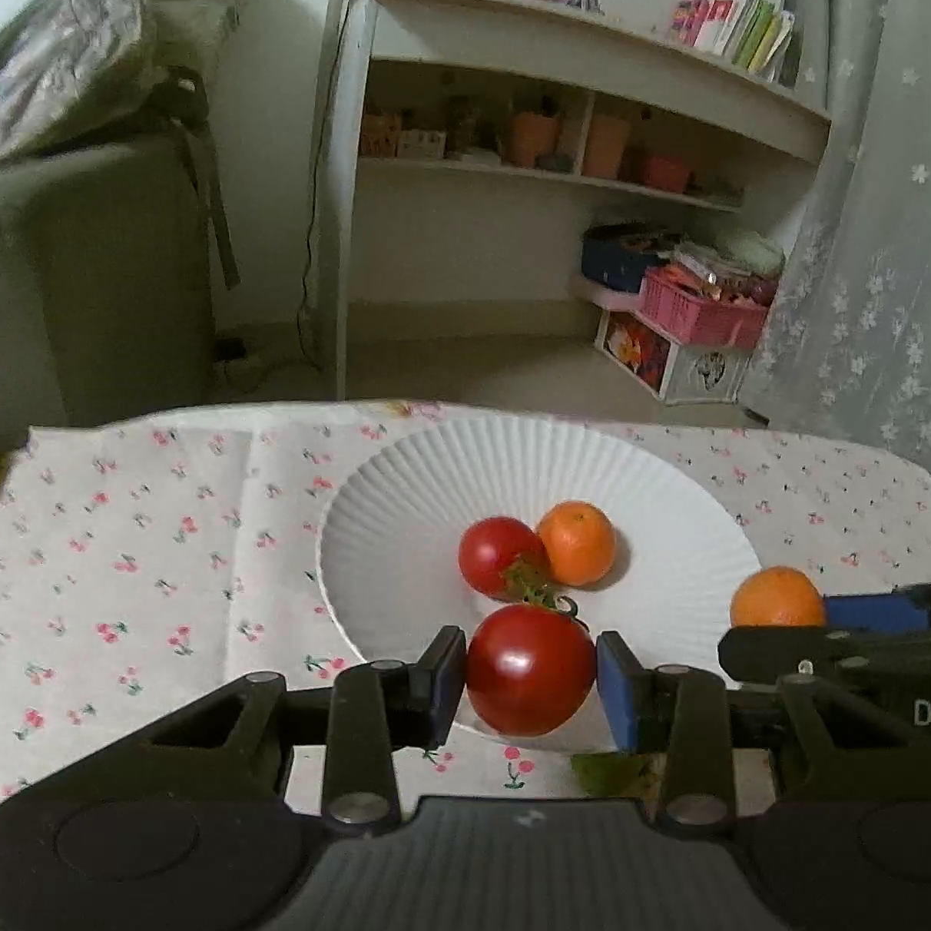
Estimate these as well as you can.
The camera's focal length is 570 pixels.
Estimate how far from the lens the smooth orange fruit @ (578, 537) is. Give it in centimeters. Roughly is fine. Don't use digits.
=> twenty-seven centimetres
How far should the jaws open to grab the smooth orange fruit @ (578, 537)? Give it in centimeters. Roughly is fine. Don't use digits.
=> four centimetres
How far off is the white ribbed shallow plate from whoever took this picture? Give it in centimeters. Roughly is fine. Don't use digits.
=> twenty-eight centimetres
